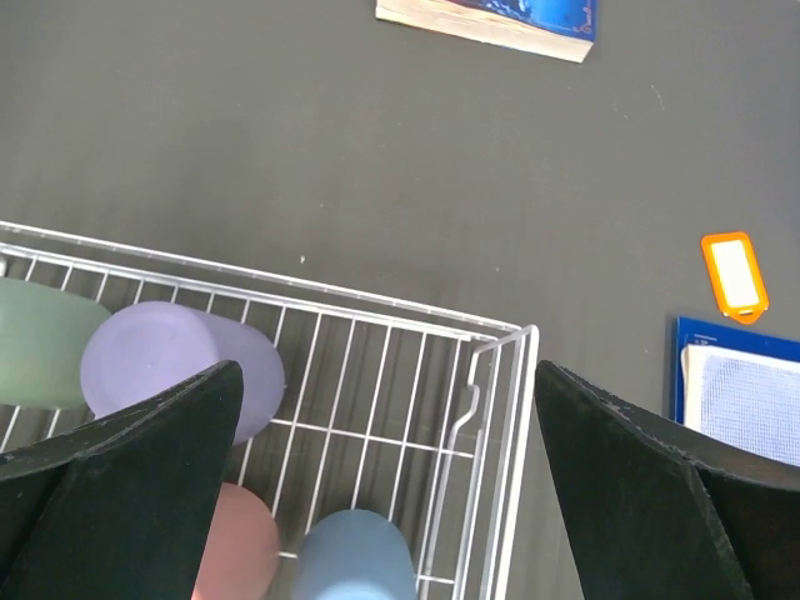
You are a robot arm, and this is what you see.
With respect to the gripper tips, the lateral displacement of the book at 551,28 is 14.9cm right.
Compared with the fingertips, the light green cup sits off to the side by 19.6cm left.
The approach-axis offset between the TCP and the book at 551,28 is 41.4cm.
To line the gripper up with the orange tag, it needs to move 31.5cm right.
The z-distance from the camera to the orange tag is 45.0cm.
